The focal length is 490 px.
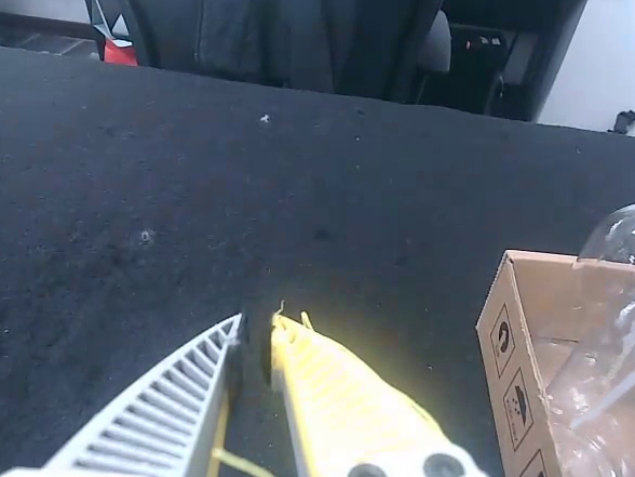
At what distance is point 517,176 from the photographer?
1.085 ft

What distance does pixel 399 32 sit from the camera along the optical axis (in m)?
0.545

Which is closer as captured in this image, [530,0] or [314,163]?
[314,163]

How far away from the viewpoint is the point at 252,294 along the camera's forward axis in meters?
0.247

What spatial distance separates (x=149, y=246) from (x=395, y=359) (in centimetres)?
14.4

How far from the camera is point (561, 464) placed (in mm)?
154

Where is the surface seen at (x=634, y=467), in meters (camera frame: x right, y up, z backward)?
(0.125, -0.090, -0.198)

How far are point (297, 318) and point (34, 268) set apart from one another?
0.140 m

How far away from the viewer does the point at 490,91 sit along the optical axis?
118.7 cm

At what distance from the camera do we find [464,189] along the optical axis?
0.318m

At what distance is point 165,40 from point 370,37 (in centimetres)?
24.3

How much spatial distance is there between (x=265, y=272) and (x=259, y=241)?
23mm

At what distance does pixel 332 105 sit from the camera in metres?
0.384

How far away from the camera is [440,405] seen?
0.211 meters

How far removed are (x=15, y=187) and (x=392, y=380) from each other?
0.817ft

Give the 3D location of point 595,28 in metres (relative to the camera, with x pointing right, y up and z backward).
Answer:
(0.652, 0.491, -1.173)

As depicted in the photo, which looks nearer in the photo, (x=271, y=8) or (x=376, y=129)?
(x=376, y=129)

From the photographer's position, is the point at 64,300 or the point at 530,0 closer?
the point at 64,300

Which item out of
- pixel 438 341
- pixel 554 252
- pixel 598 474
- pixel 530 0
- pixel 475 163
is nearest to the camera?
pixel 598 474

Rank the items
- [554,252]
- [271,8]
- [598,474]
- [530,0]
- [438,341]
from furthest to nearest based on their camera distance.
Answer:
[530,0] → [271,8] → [554,252] → [438,341] → [598,474]

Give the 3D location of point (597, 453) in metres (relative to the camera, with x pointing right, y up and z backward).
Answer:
(0.112, -0.086, -0.201)

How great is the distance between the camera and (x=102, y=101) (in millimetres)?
372

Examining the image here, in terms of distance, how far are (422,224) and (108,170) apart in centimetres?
20.1
